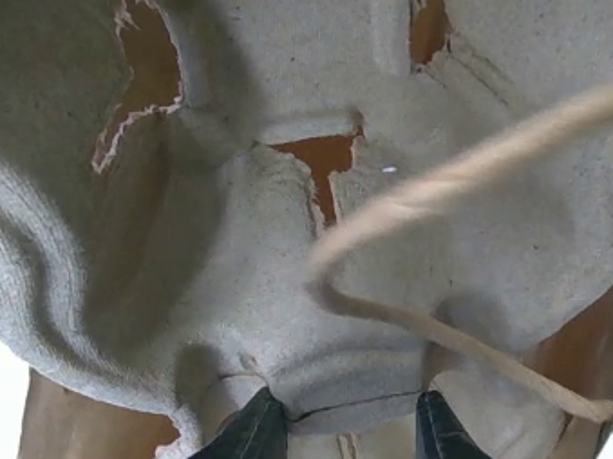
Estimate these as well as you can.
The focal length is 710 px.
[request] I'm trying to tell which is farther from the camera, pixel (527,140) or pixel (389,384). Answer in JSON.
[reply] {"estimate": "pixel (389,384)"}
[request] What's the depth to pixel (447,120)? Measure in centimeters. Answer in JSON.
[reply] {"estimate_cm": 12.1}
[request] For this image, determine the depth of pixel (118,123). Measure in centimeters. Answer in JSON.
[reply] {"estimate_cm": 11.9}
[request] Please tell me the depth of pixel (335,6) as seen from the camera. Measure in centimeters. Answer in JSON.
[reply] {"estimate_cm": 10.6}
